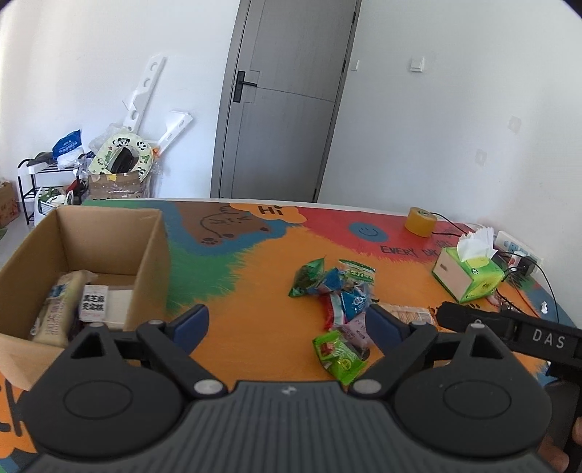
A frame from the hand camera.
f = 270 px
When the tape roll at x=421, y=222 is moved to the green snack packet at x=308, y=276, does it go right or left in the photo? Left
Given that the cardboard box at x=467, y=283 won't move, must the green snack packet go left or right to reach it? Right
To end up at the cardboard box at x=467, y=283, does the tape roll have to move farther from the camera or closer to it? Closer
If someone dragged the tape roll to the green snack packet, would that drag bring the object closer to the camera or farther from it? Closer
